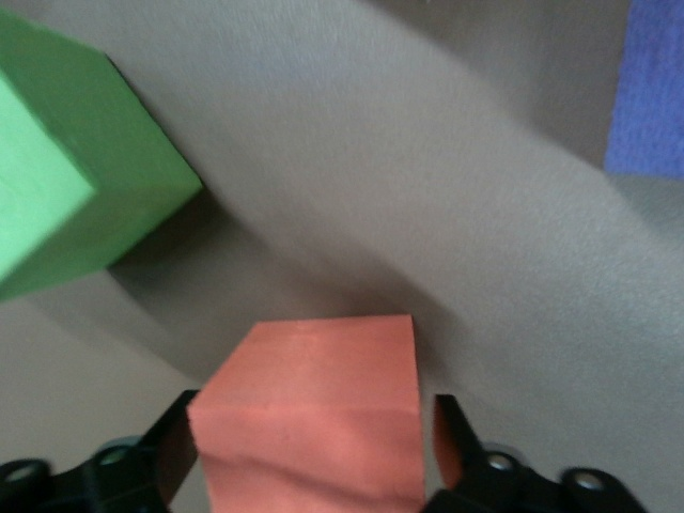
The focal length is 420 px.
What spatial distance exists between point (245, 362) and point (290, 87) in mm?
93

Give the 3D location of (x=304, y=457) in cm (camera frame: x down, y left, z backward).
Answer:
(5.0, 1.1, -10.6)

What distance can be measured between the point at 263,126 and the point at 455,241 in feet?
0.261

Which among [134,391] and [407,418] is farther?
[134,391]

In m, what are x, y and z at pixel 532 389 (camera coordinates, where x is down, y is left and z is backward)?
(0.049, -0.072, -0.158)

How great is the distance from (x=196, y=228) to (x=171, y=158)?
1.11 inches

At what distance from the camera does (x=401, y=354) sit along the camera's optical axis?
12.6 cm

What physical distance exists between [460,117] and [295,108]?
0.056 metres

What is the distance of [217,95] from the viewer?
14.6cm

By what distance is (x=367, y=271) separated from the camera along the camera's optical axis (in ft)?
0.509

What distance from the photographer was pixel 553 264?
14.5 cm

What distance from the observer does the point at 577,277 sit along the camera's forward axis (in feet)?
0.476

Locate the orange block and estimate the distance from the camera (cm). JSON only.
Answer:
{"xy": [311, 421], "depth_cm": 10.3}

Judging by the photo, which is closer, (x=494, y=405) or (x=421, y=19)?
(x=421, y=19)

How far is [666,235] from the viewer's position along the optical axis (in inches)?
5.43

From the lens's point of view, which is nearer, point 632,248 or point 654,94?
point 654,94

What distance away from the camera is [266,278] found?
16.1 cm

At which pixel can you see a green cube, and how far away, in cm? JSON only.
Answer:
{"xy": [64, 151], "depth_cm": 9.7}

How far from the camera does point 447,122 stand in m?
0.138
